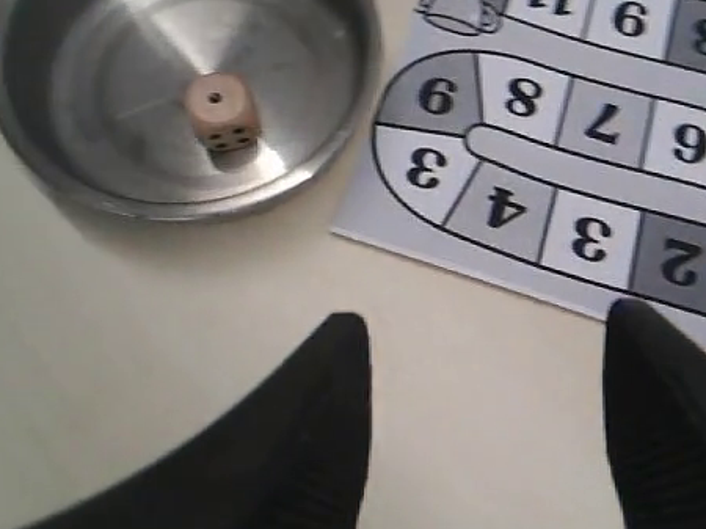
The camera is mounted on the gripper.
After a horizontal flip of this frame, like a selfie preview, where would the steel bowl at pixel 129,27 appear: right or left?
right
Which image half, right or left, should the arm drop a lid in so it shares a side with the part of the steel bowl at pixel 129,27?
left
